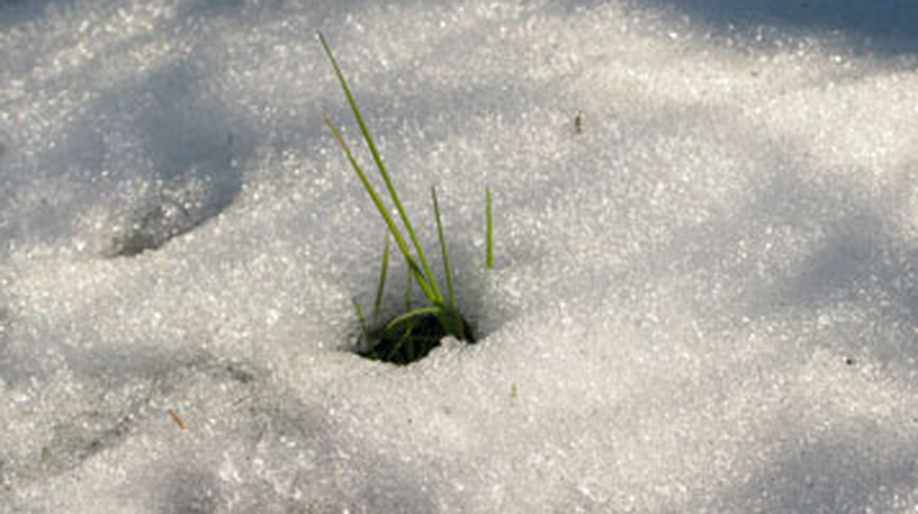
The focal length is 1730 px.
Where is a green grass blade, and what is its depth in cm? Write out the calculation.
Pixel: (384, 170)
Endpoints: (320, 32), (441, 301)
Size in pixels = √((441 - 320)² + (301 - 32)²) = 295 px
Actual size ≈ 10.3 cm
Depth = focal length × actual size / size in pixels = 1730 × 10.3 / 295 = 60.4 cm
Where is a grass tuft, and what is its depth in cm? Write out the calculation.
Pixel: (420, 271)
Endpoints: (320, 34), (428, 353)
Size in pixels = √((428 - 320)² + (353 - 34)²) = 337 px
Actual size ≈ 12.3 cm
Depth = focal length × actual size / size in pixels = 1730 × 12.3 / 337 = 63.1 cm
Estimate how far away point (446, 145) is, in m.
0.67
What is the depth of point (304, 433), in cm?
58.9
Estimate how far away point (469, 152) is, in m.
0.67
